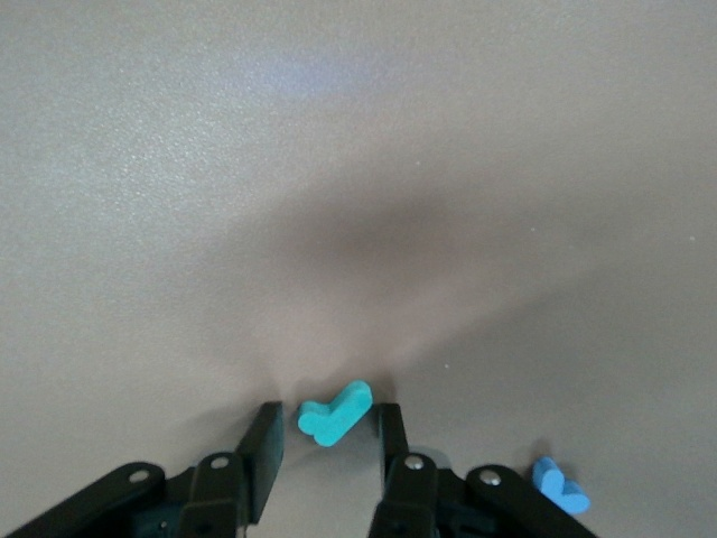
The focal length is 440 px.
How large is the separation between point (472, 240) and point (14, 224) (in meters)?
0.151

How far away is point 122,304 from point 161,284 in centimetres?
1.5

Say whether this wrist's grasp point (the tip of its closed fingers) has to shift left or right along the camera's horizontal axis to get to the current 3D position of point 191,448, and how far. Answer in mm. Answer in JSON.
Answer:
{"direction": "left", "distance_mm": 51}

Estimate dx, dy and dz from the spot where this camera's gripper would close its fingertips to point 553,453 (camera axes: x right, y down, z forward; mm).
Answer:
(85, 10, 1)

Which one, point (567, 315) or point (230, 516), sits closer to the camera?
point (230, 516)

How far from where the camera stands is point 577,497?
0.525ft

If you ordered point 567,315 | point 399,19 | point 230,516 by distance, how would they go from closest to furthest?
point 230,516
point 399,19
point 567,315

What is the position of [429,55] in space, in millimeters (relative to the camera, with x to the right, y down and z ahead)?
(22, -69, 137)

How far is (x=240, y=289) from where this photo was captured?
5.80 inches

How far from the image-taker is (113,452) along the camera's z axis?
15.5cm

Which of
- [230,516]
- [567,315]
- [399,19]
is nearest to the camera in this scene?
[230,516]

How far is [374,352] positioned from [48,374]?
0.113 metres

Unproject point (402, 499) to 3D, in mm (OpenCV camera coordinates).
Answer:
(10, 53, 99)

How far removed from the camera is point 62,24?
0.426 ft

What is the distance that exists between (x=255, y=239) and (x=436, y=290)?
0.064 metres

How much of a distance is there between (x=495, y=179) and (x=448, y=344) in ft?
0.195

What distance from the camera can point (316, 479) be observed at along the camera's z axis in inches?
6.34

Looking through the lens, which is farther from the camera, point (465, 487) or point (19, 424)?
point (19, 424)

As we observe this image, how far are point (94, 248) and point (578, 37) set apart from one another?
17.2 cm

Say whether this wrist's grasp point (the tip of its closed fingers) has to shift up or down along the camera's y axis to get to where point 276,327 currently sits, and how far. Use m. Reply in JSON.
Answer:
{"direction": "up", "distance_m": 0.040}

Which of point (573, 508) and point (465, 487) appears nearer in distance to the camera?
point (465, 487)

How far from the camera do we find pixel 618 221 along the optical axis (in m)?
0.150

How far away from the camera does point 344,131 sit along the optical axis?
140 millimetres

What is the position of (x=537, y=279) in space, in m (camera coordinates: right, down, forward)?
(0.062, 0.003, 0.152)

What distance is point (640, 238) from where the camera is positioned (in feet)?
0.497

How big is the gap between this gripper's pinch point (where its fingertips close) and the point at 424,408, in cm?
3.5

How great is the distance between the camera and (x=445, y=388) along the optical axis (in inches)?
6.21
